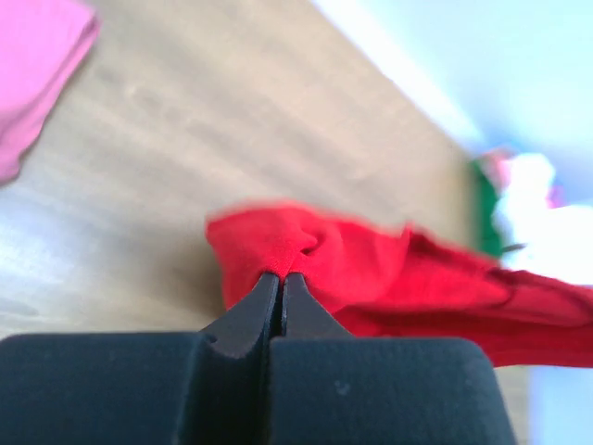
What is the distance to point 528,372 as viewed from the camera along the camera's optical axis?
0.761 m

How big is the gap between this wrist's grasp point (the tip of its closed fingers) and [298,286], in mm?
34

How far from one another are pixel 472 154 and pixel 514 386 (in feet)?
1.597

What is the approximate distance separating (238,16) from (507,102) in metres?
0.498

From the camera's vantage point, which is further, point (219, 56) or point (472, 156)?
point (472, 156)

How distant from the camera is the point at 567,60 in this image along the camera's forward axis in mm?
563

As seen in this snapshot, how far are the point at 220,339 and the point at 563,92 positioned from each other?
754 mm

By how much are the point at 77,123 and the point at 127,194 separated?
75mm

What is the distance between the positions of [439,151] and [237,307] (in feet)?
2.345

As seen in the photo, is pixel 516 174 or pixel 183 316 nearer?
pixel 183 316

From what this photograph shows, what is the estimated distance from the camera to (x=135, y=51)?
372 mm

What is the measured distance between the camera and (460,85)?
2.129 feet

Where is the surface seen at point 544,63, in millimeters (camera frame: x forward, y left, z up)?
(575, -393, 262)

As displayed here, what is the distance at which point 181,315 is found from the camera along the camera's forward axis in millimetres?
346

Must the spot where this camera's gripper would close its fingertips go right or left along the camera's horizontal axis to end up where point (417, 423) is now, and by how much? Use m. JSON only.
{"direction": "right", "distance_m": 0.016}

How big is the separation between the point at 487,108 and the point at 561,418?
0.611 meters

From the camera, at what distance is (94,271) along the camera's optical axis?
30.8cm

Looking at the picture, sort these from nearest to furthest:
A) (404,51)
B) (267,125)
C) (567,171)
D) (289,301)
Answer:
1. (289,301)
2. (267,125)
3. (404,51)
4. (567,171)

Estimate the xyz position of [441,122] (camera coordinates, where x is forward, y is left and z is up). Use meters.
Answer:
(0.737, -0.291, 0.212)

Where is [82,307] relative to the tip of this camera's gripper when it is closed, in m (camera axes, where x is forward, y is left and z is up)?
(0.148, 0.173, -0.048)

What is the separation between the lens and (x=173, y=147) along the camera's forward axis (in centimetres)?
37.6

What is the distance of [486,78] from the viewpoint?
2.039ft

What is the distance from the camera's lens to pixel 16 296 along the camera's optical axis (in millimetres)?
272

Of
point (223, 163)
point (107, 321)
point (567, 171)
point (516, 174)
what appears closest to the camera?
point (107, 321)

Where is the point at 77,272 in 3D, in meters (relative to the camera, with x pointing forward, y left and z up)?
(0.300, 0.185, -0.038)

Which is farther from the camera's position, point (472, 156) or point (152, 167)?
point (472, 156)

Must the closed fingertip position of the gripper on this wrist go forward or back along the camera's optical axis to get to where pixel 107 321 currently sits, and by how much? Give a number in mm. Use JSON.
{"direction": "forward", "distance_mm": 158}
